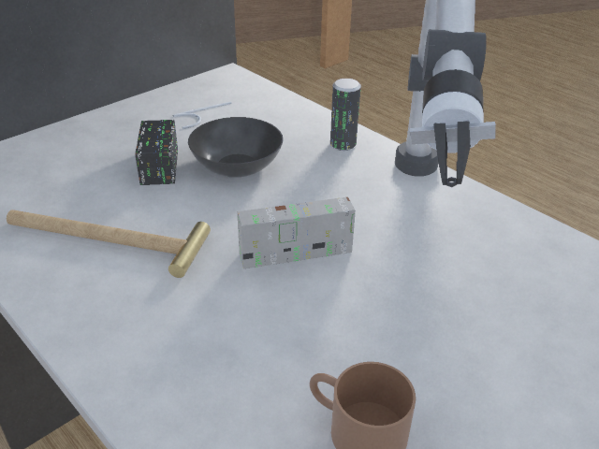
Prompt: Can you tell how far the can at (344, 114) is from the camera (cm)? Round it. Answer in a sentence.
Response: The depth is 122 cm.

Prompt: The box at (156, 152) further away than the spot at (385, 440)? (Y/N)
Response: Y

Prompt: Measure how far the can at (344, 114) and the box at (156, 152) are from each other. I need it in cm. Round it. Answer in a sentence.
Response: The distance is about 36 cm.

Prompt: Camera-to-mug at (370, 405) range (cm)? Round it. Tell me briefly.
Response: Roughly 78 cm.

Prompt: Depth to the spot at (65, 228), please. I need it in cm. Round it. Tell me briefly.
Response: Looks like 103 cm.

